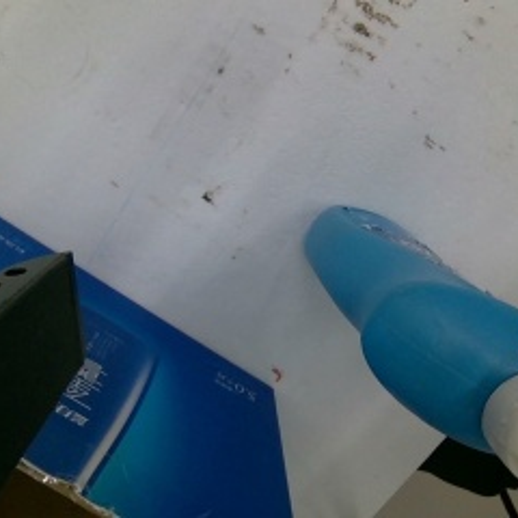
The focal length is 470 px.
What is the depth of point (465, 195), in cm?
30.9
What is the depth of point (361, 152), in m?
0.296
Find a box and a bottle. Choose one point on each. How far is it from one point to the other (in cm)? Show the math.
Box: pixel (158, 441), depth ≈ 21.0 cm
Bottle: pixel (441, 333), depth ≈ 15.4 cm
Difference across the image ≈ 12.0 cm
Depth difference = 21.0 − 15.4 = 5.6 cm
Straight-line distance = √(difference across the image² + depth difference²) = √(12.0² + 5.6²) = 13.2 cm
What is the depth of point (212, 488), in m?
0.208
